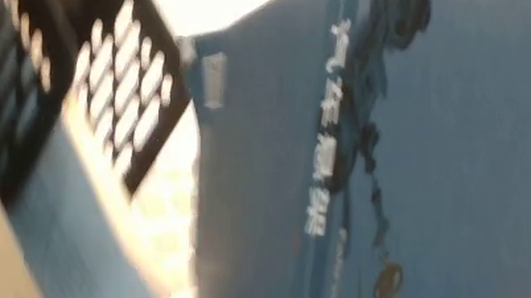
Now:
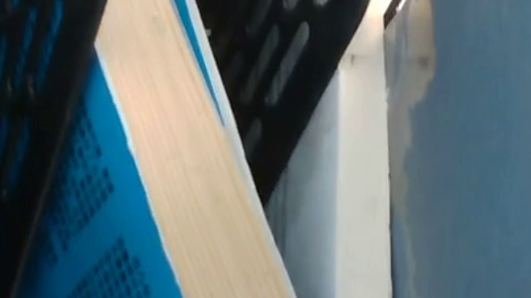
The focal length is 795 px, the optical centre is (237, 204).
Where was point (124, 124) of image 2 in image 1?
out of view
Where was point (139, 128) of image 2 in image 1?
out of view
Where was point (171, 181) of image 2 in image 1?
out of view
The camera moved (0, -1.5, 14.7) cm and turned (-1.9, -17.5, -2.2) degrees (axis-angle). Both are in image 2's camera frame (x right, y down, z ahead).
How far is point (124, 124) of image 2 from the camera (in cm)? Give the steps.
In image 1: out of view, so can't triangulate
Depth by eye ≈ 17.3 cm
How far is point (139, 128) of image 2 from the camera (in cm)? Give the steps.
In image 1: out of view, so can't triangulate
Depth by eye ≈ 17.4 cm
